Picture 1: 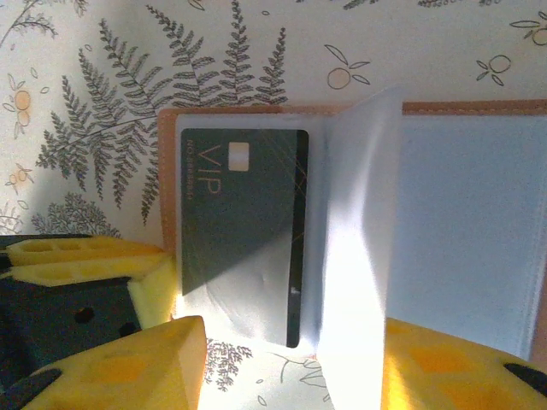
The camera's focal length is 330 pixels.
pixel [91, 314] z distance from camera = 110 mm
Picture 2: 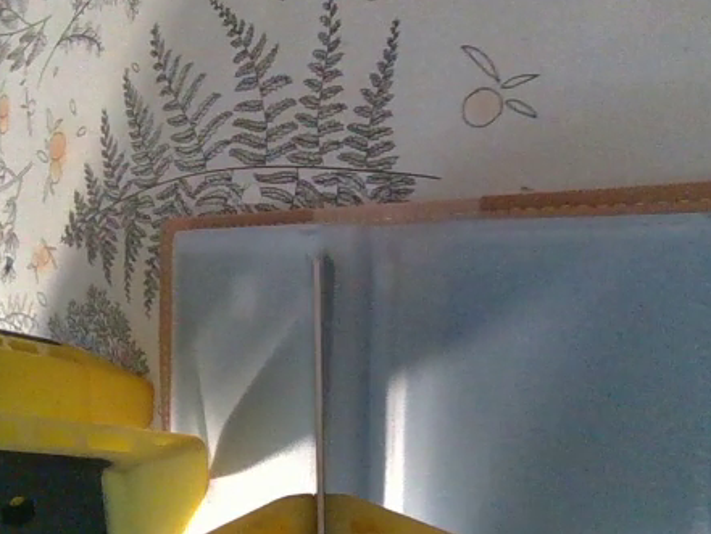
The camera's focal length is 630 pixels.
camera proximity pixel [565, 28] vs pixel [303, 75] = pixel [565, 28]
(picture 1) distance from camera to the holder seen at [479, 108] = 110 mm
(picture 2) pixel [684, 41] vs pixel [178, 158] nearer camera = pixel [684, 41]
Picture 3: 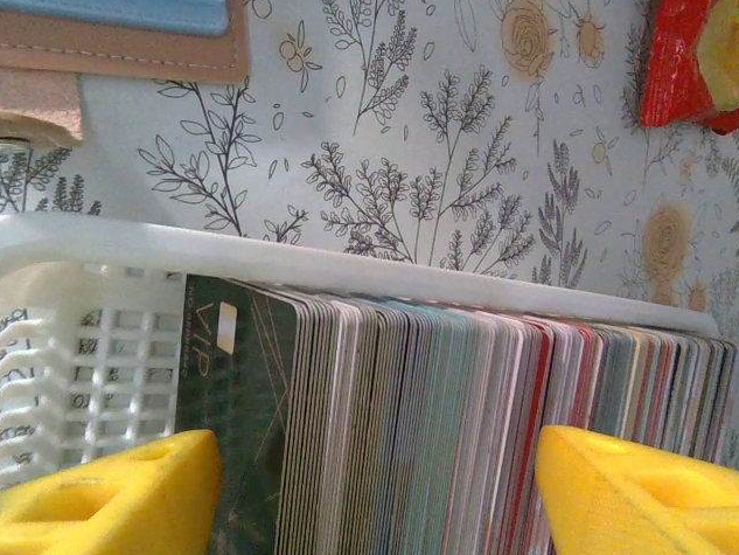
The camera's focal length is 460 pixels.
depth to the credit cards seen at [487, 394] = 112 mm
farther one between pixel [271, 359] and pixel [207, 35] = pixel [207, 35]
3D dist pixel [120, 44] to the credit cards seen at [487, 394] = 122 mm
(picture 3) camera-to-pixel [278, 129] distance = 134 mm
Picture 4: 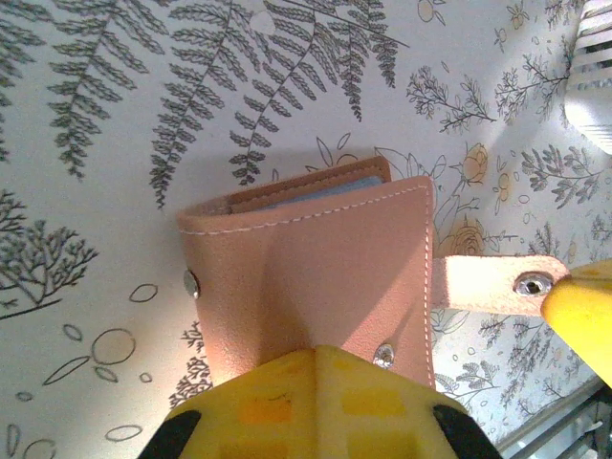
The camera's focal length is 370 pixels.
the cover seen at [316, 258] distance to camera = 90 mm
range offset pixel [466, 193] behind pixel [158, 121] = 74 mm
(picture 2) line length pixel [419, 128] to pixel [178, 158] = 86 mm
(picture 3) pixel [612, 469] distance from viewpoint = 70 mm
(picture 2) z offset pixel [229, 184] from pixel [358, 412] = 40 mm
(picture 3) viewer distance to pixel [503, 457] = 118 mm
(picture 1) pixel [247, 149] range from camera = 128 mm
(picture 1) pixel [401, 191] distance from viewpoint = 122 mm
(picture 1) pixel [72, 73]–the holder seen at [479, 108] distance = 189 mm
